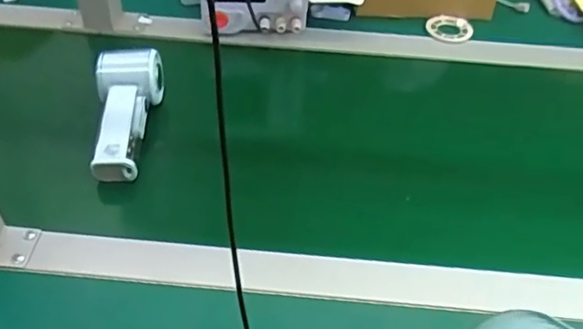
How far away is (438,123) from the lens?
3.011ft

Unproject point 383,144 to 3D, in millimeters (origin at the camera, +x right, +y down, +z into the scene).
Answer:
(146, -32, 948)

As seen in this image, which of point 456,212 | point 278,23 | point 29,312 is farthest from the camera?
point 456,212

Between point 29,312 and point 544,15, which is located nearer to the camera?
point 29,312

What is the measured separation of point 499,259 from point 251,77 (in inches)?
17.60

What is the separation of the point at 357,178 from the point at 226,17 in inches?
14.69

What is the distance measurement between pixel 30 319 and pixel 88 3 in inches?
15.92

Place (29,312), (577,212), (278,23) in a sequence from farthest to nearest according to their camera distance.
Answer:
1. (577,212)
2. (278,23)
3. (29,312)

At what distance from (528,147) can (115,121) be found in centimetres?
58.0

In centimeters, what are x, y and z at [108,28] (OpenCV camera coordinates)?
(-22.9, -17.0, 74.1)

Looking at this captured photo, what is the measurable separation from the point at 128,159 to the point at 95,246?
0.086m

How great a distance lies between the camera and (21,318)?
1.489ft

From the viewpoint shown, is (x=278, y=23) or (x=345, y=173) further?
(x=345, y=173)

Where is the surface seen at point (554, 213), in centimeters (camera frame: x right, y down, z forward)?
(36.5, 6.7, 82.5)

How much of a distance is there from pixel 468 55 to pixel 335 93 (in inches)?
9.48

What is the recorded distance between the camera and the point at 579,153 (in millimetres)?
809

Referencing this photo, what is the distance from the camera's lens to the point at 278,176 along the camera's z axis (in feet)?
3.007

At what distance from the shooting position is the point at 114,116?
0.591m

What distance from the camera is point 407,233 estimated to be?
94.0 cm

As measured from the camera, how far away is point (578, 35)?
79.3 cm

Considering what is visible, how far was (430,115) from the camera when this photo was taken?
92.1 cm

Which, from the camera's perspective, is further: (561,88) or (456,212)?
(456,212)

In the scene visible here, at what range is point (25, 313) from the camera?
456 millimetres
